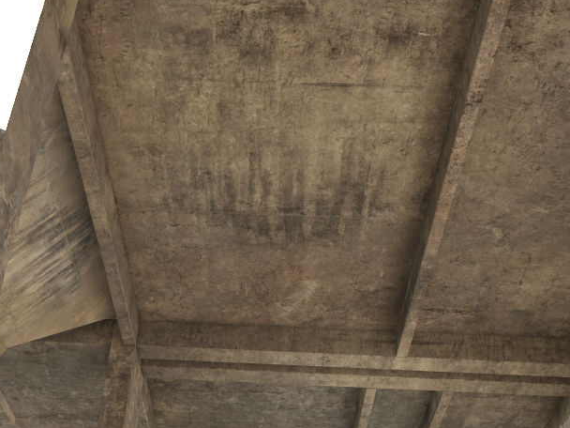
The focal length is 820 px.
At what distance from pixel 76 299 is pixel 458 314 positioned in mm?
6415

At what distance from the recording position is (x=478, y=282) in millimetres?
13409

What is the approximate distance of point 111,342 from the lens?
14181 mm

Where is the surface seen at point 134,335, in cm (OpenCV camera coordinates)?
(-259, 207, 1399)

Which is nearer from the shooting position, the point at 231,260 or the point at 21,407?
the point at 231,260

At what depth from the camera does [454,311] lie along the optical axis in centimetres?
1400

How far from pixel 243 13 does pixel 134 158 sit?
9.05ft

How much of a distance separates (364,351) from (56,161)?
613cm

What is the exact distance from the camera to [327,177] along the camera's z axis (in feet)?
38.6

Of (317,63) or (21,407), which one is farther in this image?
(21,407)

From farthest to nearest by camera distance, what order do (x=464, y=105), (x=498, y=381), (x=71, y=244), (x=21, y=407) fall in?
(x=21, y=407) > (x=498, y=381) > (x=71, y=244) > (x=464, y=105)

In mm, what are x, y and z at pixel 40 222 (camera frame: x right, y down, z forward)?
(-3445, 123, 11674)

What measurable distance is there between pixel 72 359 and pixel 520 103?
8.71 meters

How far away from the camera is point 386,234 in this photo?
12.6 meters

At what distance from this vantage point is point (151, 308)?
14.2 meters

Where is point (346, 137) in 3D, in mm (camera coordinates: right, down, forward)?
(800, -974, 11202)

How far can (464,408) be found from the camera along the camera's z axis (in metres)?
16.5

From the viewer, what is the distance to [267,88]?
34.9ft

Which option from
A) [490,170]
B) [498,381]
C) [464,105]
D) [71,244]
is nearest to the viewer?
[464,105]

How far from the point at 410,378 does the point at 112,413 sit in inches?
209

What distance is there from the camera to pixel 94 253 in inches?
511

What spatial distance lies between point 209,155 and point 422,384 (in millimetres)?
6173

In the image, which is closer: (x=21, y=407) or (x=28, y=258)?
(x=28, y=258)
